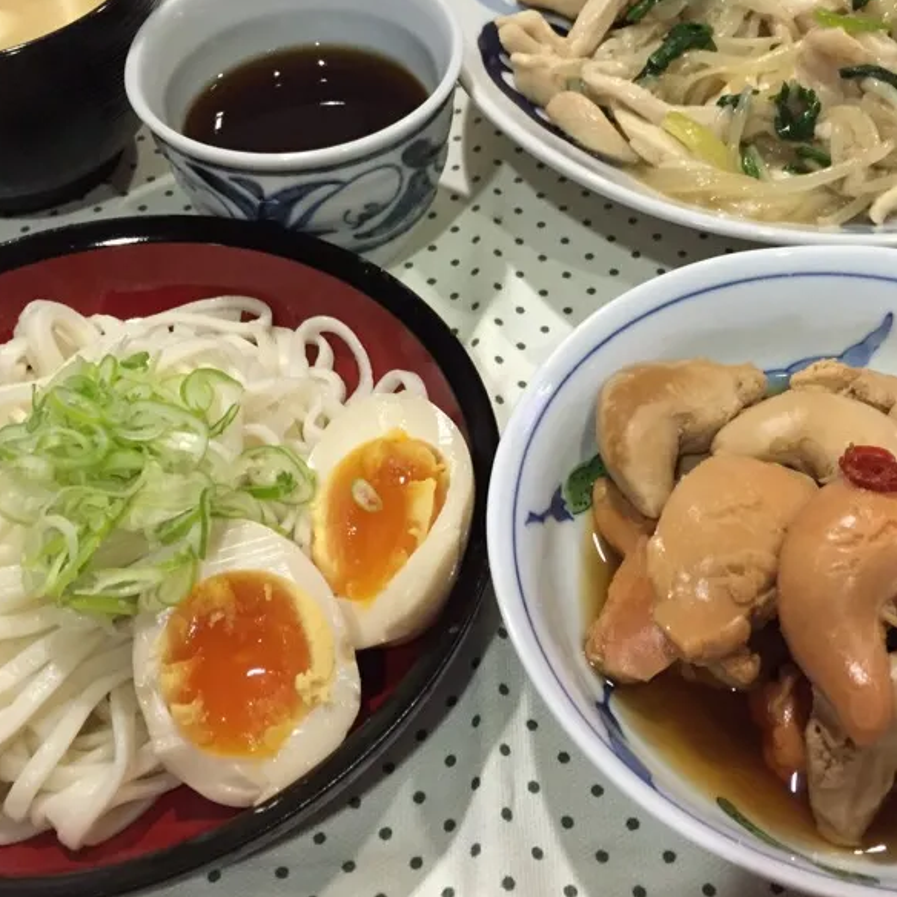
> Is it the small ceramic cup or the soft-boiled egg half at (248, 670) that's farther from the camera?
small ceramic cup
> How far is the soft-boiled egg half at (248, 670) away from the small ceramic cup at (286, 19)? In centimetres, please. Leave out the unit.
19.2
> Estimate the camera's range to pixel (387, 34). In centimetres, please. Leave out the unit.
36.8
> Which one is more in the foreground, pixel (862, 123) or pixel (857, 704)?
pixel (857, 704)
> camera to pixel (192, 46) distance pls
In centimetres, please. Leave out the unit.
35.6
